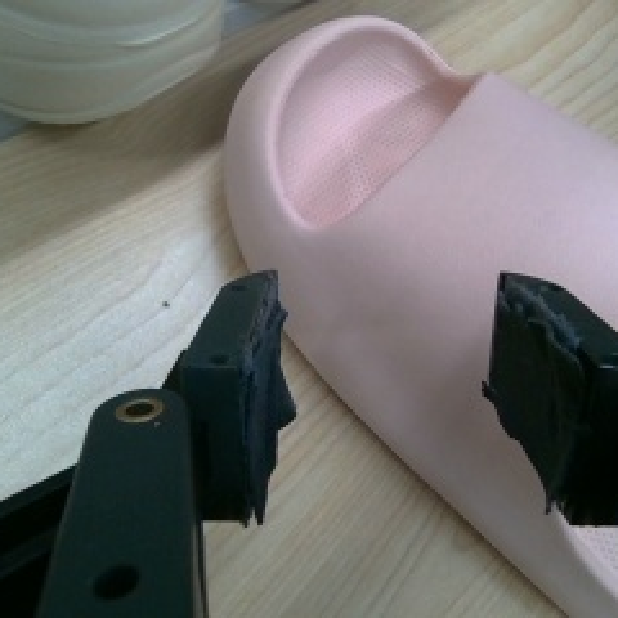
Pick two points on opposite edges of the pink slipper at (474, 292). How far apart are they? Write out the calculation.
True size ≈ 10.5 cm
Endpoints: (390, 444), (570, 122)
Size in the image = sqrt((570 - 390)^2 + (444 - 122)^2) = 369 px
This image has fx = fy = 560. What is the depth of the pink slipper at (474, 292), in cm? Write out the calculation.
Depth = focal length * true size / size in the image = 560 * 10.5 / 369 = 15.9 cm
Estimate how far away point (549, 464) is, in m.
0.085
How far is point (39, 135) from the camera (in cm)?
17.8
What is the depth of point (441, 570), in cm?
16.9
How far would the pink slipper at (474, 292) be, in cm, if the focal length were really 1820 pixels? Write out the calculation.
Depth = focal length * true size / size in the image = 1820 * 10.5 / 369 = 51.8 cm
